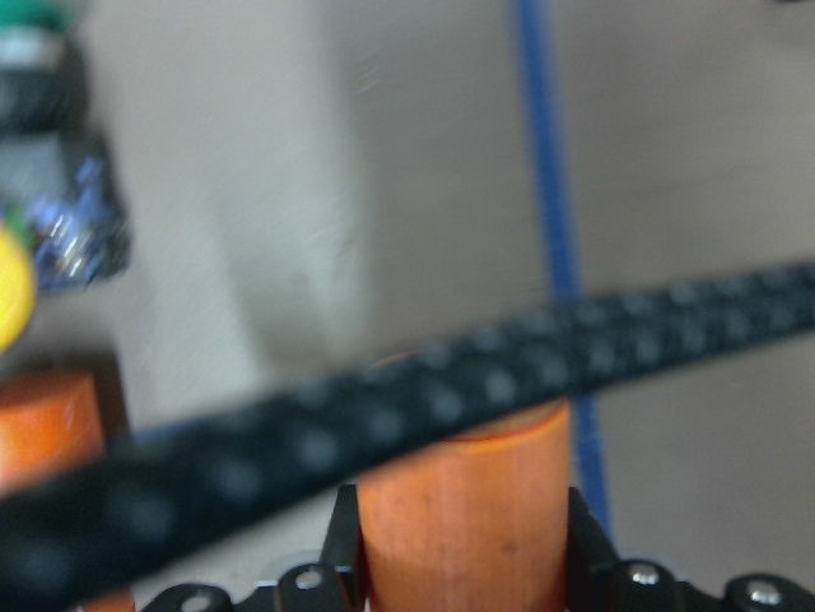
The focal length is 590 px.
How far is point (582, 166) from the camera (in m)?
0.20
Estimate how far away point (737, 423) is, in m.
0.21
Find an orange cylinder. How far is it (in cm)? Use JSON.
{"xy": [465, 517], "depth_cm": 10.9}
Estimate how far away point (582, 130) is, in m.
0.19
